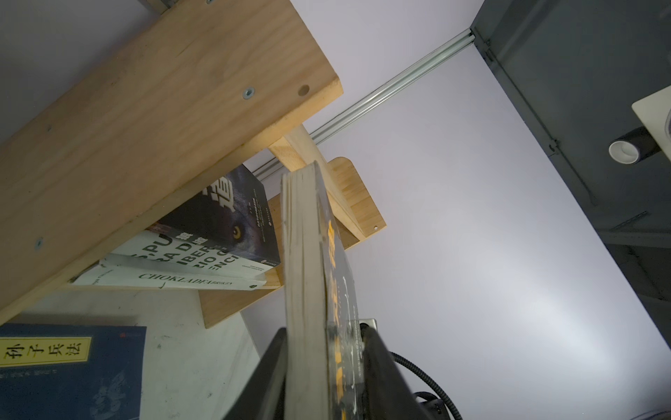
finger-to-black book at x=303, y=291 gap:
3.0 centimetres
